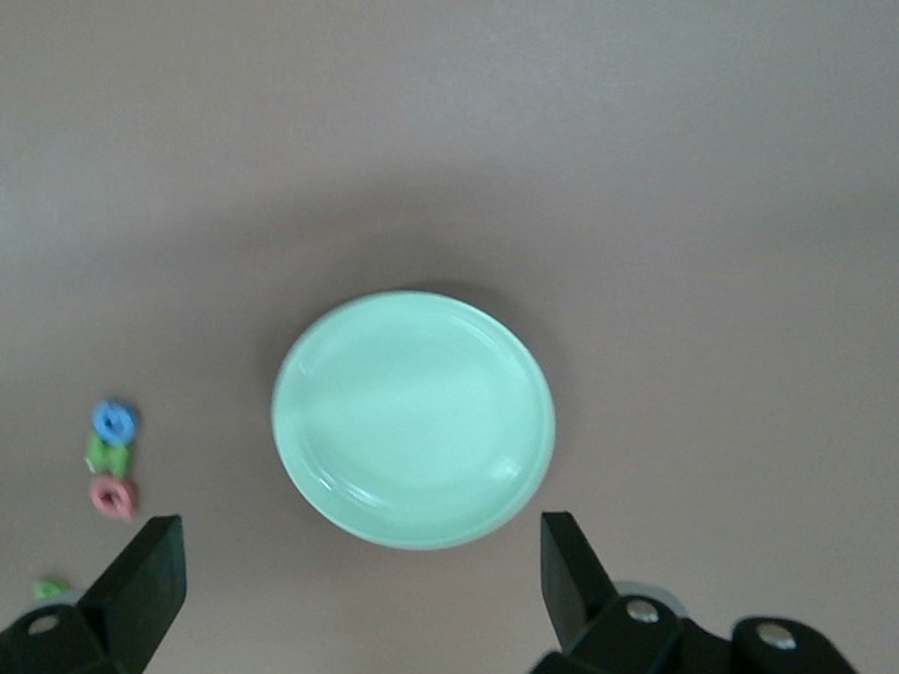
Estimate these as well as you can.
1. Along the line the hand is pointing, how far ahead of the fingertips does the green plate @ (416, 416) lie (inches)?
11.2 inches
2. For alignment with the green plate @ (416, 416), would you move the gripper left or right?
Right
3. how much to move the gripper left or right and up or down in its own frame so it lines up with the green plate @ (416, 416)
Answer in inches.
1.0 inches right, 2.3 inches down
